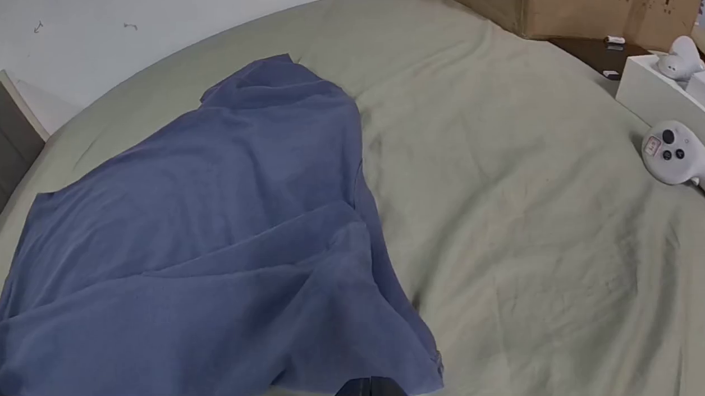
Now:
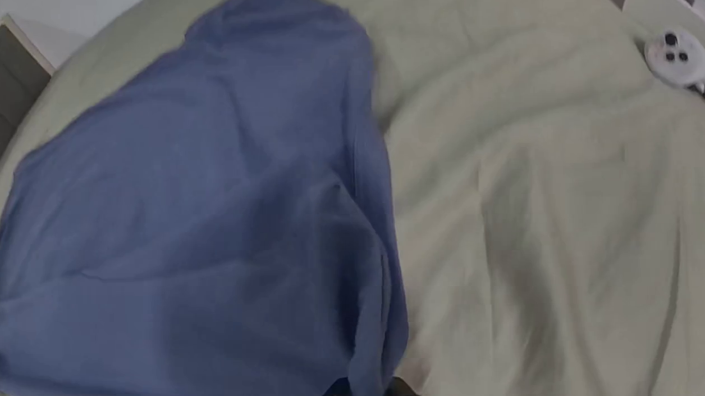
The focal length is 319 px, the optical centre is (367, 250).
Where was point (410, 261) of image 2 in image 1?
out of view
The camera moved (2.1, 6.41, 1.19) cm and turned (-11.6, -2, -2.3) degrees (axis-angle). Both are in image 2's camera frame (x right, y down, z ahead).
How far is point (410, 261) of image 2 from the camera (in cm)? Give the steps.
In image 1: out of view, so can't triangulate
Depth ≈ 15.7 cm
